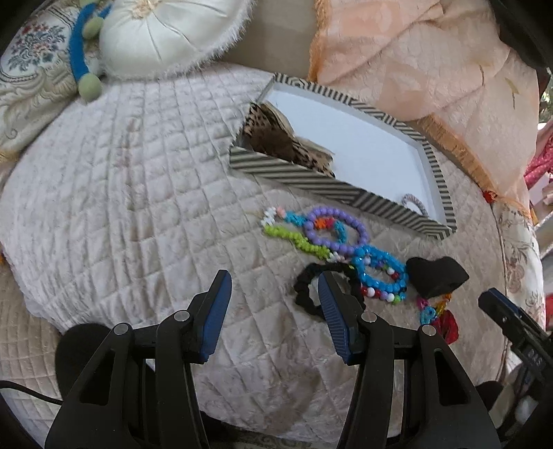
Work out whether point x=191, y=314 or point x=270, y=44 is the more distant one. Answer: Point x=270, y=44.
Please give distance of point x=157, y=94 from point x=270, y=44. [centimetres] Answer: 29.4 centimetres.
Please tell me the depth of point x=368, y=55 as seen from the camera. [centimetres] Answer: 29.7 centimetres.
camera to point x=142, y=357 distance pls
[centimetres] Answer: 6.1 centimetres.
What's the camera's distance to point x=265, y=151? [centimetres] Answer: 22.6 centimetres.
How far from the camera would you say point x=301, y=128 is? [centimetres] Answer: 29.3 centimetres.
